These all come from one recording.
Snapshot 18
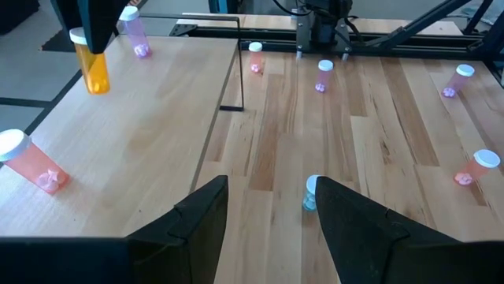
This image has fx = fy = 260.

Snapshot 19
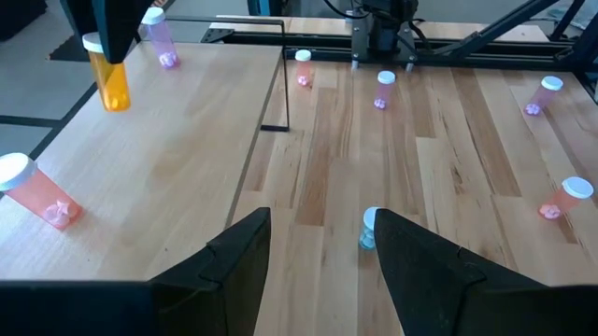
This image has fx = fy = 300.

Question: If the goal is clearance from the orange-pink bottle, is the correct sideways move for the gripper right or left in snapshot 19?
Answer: right

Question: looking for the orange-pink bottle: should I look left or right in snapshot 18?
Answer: left

